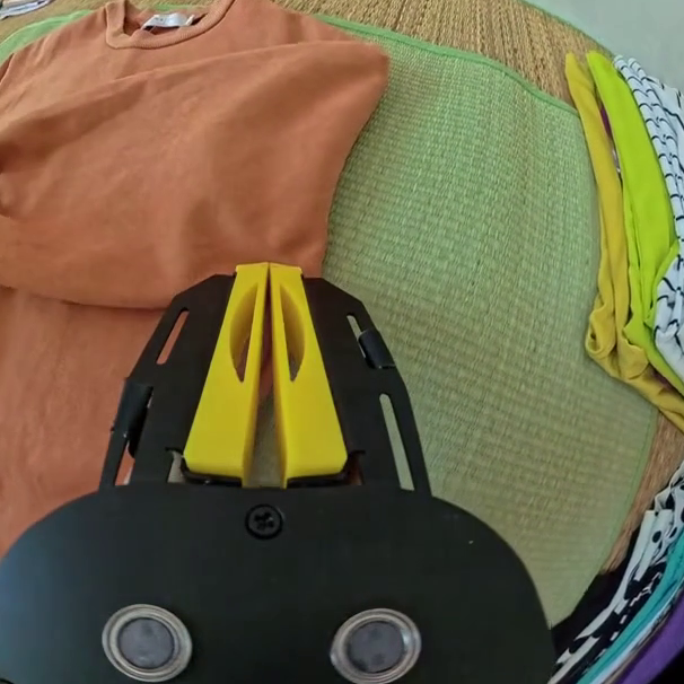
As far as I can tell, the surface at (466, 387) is 231 mm from the camera.
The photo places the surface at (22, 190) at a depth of 194 mm.
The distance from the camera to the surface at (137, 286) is 211 mm.
